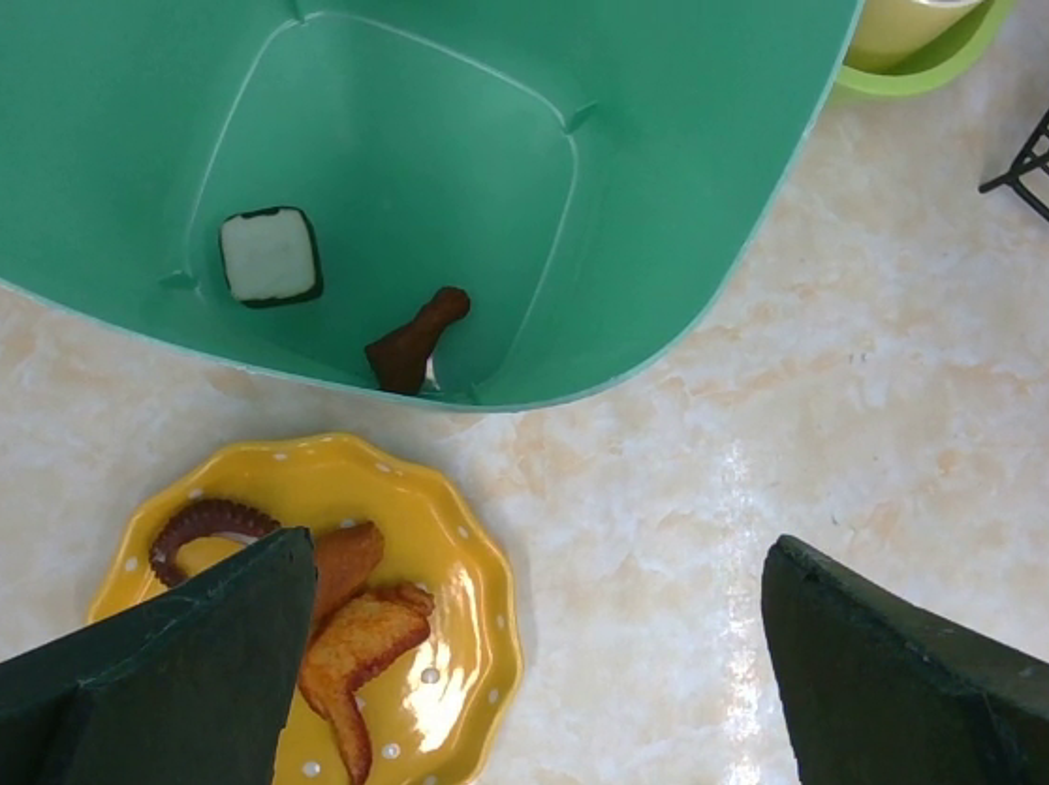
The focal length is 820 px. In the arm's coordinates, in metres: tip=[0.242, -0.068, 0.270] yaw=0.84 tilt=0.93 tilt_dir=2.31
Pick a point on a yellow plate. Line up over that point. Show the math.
Yellow plate: at (320, 479)
Going straight down, the gripper lands at: (464, 517)
Offset right in the picture ≈ -0.068 m
Offset up in the picture ≈ 0.017 m
Picture right, in the arm's axes = (cos(yaw), sin(yaw)) = (cos(0.84), sin(0.84)) = (0.667, 0.745)
Picture up, in the arm's axes = (-sin(yaw), cos(yaw)) = (-0.745, 0.667)
Move = offset right · picture right + offset up · picture up = -0.068 · (0.667, 0.745) + 0.017 · (-0.745, 0.667) = (-0.058, -0.039) m
New position = tip + move = (0.242, -0.068) + (-0.058, -0.039) = (0.184, -0.107) m
Distance to move = √((-0.058)² + (-0.039)²) = 0.070 m
Lined up already (within 0.02 m)? 0.070 ≥ 0.02, so no
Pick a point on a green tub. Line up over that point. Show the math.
Green tub: at (525, 151)
Going straight down, the gripper lands at: (464, 517)
Offset right in the picture ≈ 0.031 m
Offset up in the picture ≈ 0.183 m
Picture right, in the arm's axes = (cos(yaw), sin(yaw)) = (cos(0.84), sin(0.84)) = (0.667, 0.745)
Picture up, in the arm's axes = (-sin(yaw), cos(yaw)) = (-0.745, 0.667)
Move = offset right · picture right + offset up · picture up = 0.031 · (0.667, 0.745) + 0.183 · (-0.745, 0.667) = (-0.116, 0.145) m
New position = tip + move = (0.242, -0.068) + (-0.116, 0.145) = (0.126, 0.077) m
Distance to move = √((-0.116)² + 0.145²) = 0.186 m
Lined up already (within 0.02 m)? 0.186 ≥ 0.02, so no
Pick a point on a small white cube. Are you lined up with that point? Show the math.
Small white cube: at (266, 239)
Going straight down, the gripper lands at: (464, 517)
Offset right in the picture ≈ -0.091 m
Offset up in the picture ≈ 0.128 m
Picture right, in the arm's axes = (cos(yaw), sin(yaw)) = (cos(0.84), sin(0.84)) = (0.667, 0.745)
Picture up, in the arm's axes = (-sin(yaw), cos(yaw)) = (-0.745, 0.667)
Move = offset right · picture right + offset up · picture up = -0.091 · (0.667, 0.745) + 0.128 · (-0.745, 0.667) = (-0.156, 0.018) m
New position = tip + move = (0.242, -0.068) + (-0.156, 0.018) = (0.086, -0.050) m
Distance to move = √((-0.156)² + 0.018²) = 0.157 m
Lined up (within 0.02 m)? 0.157 ≥ 0.02, so no
